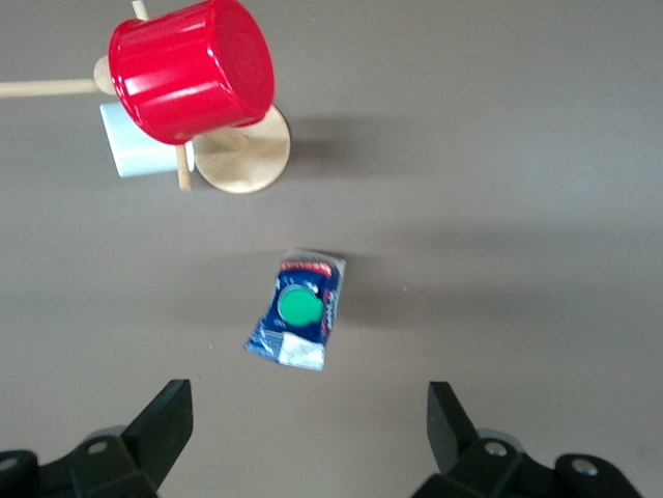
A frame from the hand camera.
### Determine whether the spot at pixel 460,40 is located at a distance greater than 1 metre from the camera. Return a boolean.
false

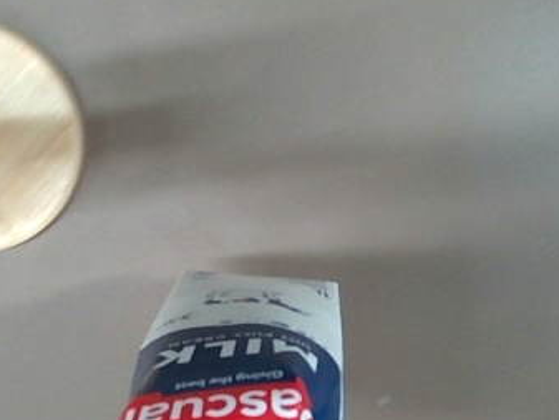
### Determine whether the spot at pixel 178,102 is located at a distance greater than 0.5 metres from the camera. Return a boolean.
false

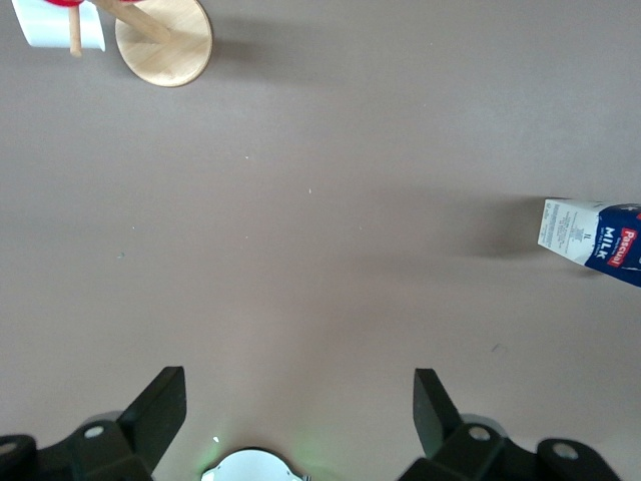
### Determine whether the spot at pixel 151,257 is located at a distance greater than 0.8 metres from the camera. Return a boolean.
false

